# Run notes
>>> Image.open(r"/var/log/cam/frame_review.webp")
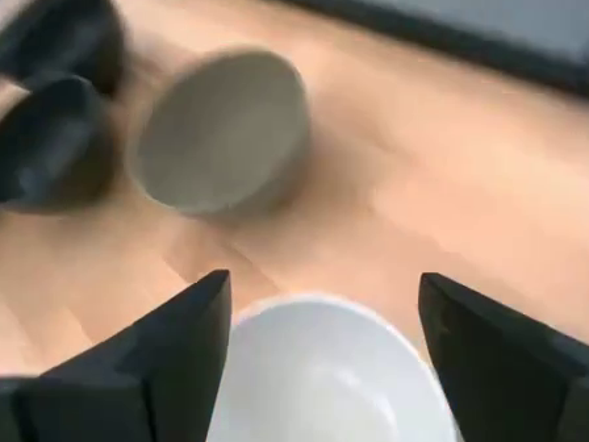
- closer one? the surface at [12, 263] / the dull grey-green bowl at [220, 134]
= dull grey-green bowl at [220, 134]
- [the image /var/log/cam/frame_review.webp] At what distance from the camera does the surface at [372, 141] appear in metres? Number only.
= 0.362
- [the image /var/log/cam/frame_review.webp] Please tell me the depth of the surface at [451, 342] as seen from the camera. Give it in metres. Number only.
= 0.089
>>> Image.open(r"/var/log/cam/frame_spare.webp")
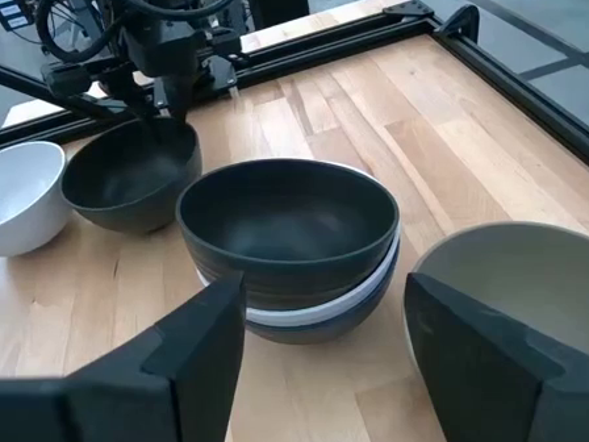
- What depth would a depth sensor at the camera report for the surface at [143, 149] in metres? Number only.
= 0.493
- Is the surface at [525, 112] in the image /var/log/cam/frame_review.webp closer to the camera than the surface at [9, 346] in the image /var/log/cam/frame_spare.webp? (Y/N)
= Y
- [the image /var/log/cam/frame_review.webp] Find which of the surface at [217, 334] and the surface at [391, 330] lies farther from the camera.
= surface at [391, 330]
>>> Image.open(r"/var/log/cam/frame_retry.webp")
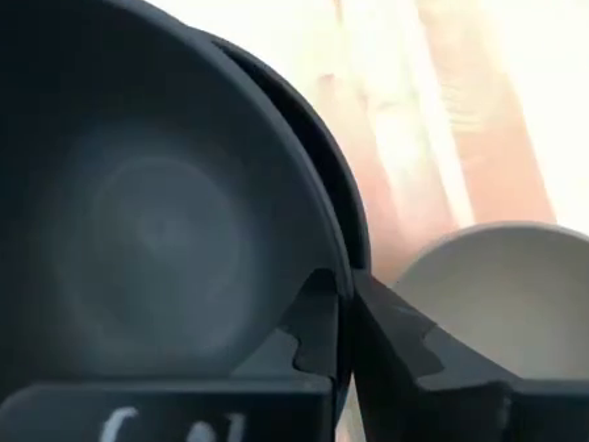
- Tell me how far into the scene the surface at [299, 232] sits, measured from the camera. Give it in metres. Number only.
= 0.130
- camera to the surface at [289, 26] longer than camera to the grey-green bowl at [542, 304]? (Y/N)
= Y
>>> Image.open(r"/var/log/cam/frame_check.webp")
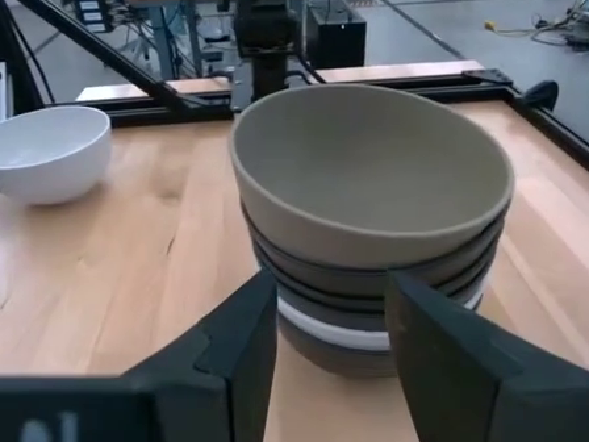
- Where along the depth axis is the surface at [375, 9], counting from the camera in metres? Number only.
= 4.486
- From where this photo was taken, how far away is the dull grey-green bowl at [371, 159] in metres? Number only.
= 0.306
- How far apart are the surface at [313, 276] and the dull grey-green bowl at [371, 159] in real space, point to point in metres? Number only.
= 0.125
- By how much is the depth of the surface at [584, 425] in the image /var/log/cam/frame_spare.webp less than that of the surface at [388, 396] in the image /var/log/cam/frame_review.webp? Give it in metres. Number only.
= 0.218
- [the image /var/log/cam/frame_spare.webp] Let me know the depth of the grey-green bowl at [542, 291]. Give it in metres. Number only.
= 0.307
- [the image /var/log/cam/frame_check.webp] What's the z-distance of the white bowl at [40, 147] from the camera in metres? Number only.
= 0.527
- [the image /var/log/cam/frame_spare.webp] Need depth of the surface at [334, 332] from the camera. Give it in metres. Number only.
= 0.265
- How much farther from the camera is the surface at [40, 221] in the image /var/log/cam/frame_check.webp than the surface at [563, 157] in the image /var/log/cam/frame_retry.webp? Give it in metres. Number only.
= 0.205
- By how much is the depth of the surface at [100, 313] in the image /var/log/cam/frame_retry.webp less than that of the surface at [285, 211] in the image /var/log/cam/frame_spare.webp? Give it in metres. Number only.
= 0.198
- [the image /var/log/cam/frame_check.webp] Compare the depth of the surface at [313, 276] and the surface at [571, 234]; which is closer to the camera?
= surface at [313, 276]
